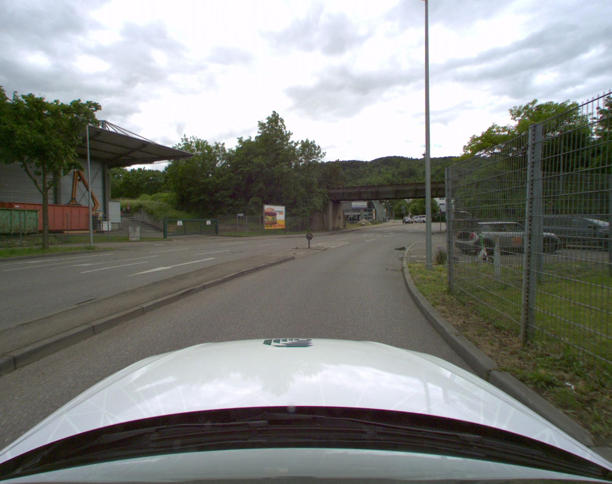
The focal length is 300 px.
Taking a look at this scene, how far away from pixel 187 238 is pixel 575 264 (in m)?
25.8

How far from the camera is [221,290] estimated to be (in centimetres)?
691

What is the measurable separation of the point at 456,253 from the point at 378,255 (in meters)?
9.09

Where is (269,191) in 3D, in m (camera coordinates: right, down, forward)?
(-5.23, -7.03, 41.01)

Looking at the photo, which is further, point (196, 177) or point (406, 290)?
point (196, 177)

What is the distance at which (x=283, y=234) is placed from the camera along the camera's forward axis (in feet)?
110

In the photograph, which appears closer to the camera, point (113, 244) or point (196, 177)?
point (113, 244)

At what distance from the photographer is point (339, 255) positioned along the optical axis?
48.3 feet

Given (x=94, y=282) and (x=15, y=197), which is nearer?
(x=94, y=282)

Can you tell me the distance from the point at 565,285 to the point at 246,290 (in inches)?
266

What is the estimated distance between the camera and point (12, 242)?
1675 centimetres

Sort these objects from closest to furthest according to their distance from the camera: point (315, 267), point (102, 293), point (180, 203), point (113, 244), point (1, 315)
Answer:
point (1, 315) → point (102, 293) → point (315, 267) → point (113, 244) → point (180, 203)

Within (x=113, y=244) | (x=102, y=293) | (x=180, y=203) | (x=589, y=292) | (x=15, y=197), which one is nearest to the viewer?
(x=589, y=292)

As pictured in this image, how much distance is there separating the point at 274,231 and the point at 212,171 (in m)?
13.3

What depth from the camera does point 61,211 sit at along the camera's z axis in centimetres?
2559

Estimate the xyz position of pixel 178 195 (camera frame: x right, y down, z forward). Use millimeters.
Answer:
(-20955, -7546, 46707)

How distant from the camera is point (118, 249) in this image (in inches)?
685

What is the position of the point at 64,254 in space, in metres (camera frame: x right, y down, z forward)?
(-12.64, 0.63, 14.59)

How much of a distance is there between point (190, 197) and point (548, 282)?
4351 cm

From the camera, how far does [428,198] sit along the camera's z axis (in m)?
8.94

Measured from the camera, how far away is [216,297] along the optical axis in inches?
245

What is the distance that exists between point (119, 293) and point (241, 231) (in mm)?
29745

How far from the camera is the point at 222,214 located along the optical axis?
41.4m
